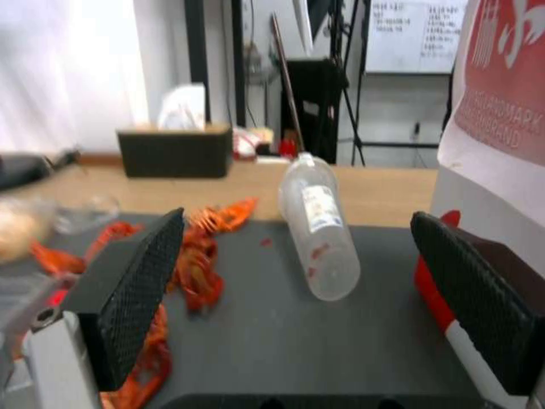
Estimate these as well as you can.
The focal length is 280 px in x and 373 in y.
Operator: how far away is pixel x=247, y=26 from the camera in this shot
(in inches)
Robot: 95 inches.
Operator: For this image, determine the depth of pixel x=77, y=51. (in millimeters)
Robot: 603 millimeters.
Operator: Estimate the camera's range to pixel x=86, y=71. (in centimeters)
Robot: 62 centimeters.
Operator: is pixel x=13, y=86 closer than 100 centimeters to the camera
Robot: Yes.
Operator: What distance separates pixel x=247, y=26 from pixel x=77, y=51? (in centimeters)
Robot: 205 centimeters.
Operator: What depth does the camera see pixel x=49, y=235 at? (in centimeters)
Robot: 40 centimeters.
